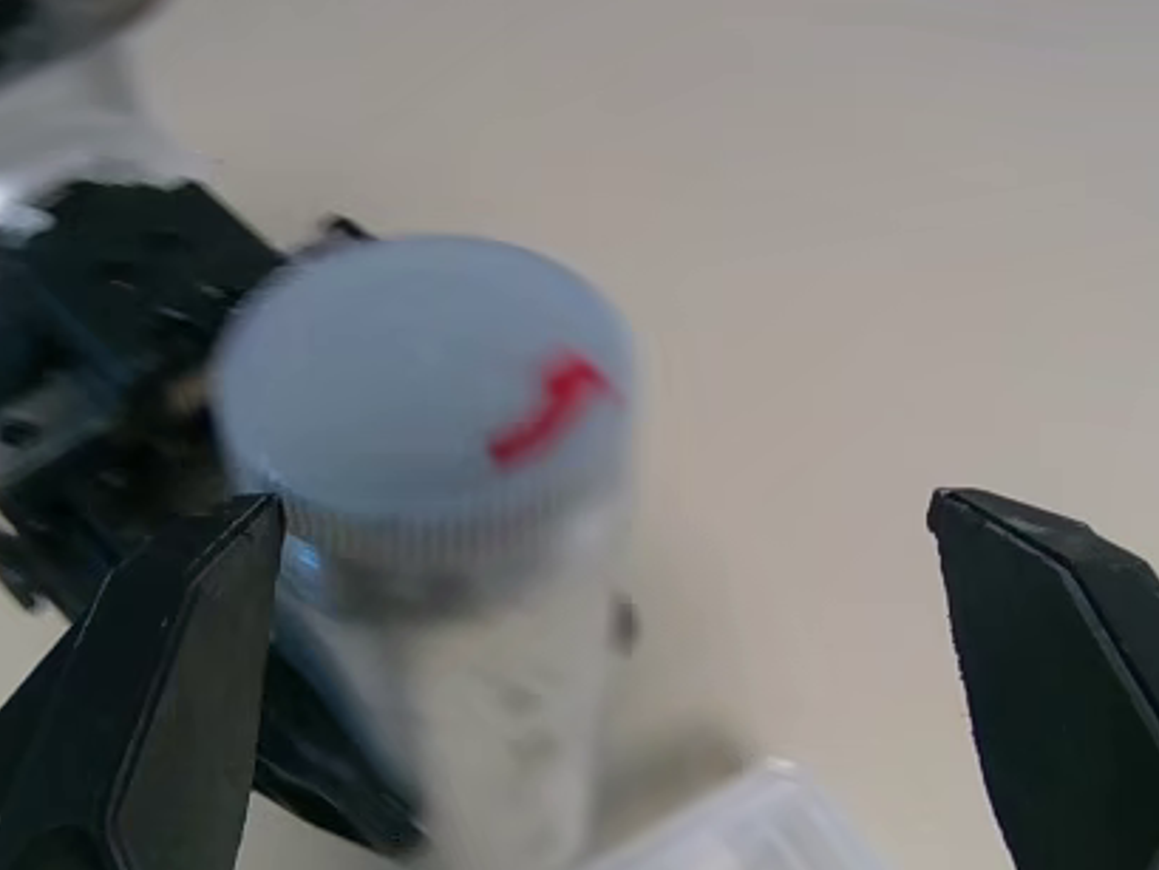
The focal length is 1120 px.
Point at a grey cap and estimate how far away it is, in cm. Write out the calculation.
Location: (432, 389)
Endpoints: (213, 399), (633, 399)
Size in pixels = 633 - 213 = 420 px
True size ≈ 4.9 cm
Depth = focal length · true size / size in pixels = 1120 · 4.9 / 420 = 13.1 cm
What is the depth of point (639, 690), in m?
0.320
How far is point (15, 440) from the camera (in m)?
0.159
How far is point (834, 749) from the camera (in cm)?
30.8
